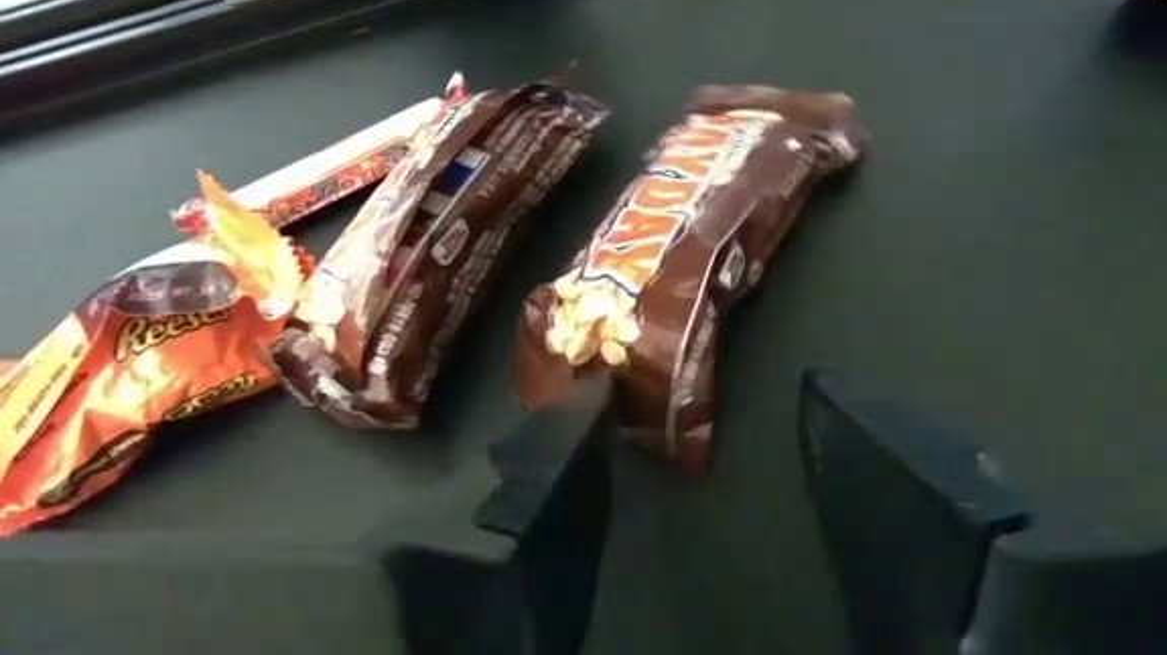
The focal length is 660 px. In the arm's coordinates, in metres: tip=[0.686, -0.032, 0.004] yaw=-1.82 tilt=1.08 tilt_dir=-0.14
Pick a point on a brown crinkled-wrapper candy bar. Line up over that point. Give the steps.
Brown crinkled-wrapper candy bar: at (680, 252)
Where the gripper would land: (716, 411)
Error right in the picture ≈ -0.002 m
Error up in the picture ≈ 0.018 m
Picture right, in the arm's axes = (cos(yaw), sin(yaw)) = (cos(-1.82), sin(-1.82)) = (-0.247, -0.969)
Picture up, in the arm's axes = (-sin(yaw), cos(yaw)) = (0.969, -0.247)
Move = error right × picture right + error up × picture up = -0.002 × (-0.247, -0.969) + 0.018 × (0.969, -0.247) = (0.018, -0.003) m
Goal = tip + move = (0.686, -0.032) + (0.018, -0.003) = (0.704, -0.035) m
Length of the move = √(0.018² + (-0.003)²) = 0.018 m
Lined up before the move (within 0.02 m)? 0.018 < 0.02, so yes
